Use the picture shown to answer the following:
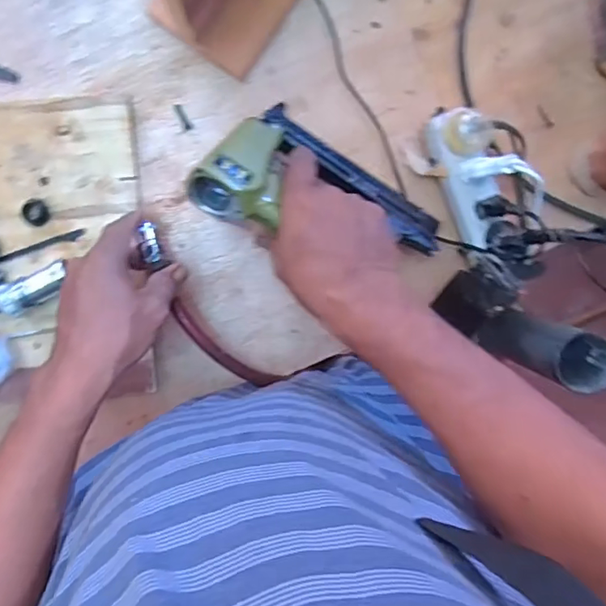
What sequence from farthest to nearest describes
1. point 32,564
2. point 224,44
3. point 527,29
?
point 527,29 → point 224,44 → point 32,564

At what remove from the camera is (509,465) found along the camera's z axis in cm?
31.6

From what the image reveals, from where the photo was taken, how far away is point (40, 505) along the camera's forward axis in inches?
12.87

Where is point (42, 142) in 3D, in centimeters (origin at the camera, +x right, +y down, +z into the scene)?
(-24.1, -14.8, 46.0)

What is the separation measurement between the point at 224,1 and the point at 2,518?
0.410 meters

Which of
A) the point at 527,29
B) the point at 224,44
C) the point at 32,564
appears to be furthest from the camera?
the point at 527,29

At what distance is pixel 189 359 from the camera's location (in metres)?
0.506

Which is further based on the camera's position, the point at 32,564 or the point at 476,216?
the point at 476,216

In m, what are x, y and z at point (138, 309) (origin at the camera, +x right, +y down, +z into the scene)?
(-0.121, 0.004, 0.379)

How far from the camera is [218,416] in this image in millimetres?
345

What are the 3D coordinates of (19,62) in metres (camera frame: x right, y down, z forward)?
(-0.260, -0.220, 0.451)

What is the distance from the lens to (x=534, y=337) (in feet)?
1.478

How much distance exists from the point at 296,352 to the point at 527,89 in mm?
327

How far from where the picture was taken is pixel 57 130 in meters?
0.460

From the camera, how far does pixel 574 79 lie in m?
0.501

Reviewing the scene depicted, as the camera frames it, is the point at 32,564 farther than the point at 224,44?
No

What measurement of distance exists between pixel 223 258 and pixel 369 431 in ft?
0.727

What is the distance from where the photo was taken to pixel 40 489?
0.327m

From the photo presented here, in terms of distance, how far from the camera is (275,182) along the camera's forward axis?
1.374 feet

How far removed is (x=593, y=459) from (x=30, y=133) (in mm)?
496

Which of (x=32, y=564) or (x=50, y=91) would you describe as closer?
(x=32, y=564)

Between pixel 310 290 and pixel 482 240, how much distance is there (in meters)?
0.193

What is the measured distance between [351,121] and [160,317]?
0.256 m
